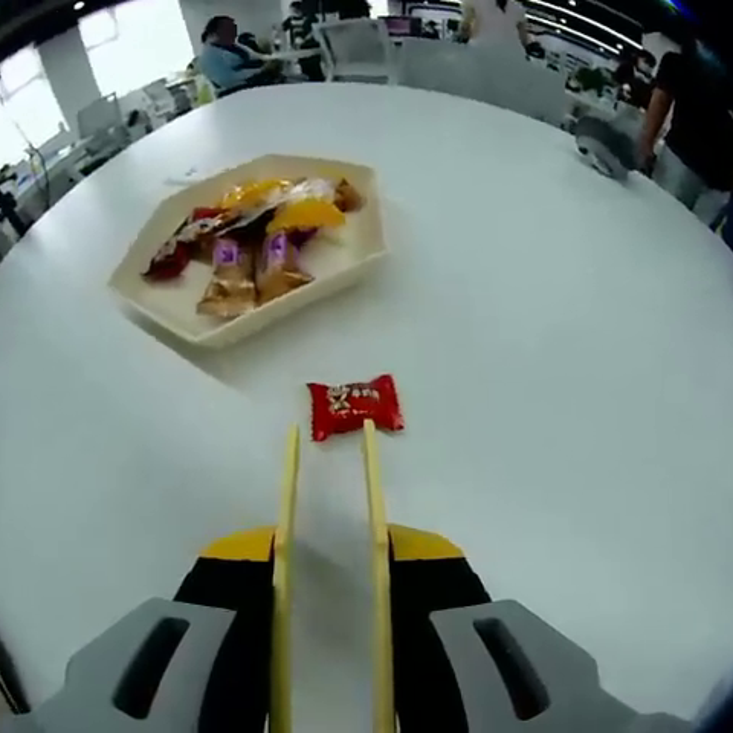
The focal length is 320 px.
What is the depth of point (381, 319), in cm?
18.6
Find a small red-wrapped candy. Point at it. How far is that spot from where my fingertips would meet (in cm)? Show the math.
Where the fingertips would meet: pixel (359, 508), depth ≈ 12.8 cm
Small red-wrapped candy: pixel (342, 408), depth ≈ 15.0 cm
Forward = object depth - fingertip depth = 15.0 - 12.8 = 2.2 cm
Right of the fingertips ≈ -0.6 cm
Down from the fingertips ≈ -4.1 cm
Straight-line distance = √(forward² + right² + down²) = √(2.2² + (-0.6)² + (-4.1)²) = 4.7 cm
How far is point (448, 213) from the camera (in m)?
0.24
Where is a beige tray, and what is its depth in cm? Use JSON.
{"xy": [342, 255], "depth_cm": 20.7}
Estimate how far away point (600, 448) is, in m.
0.13
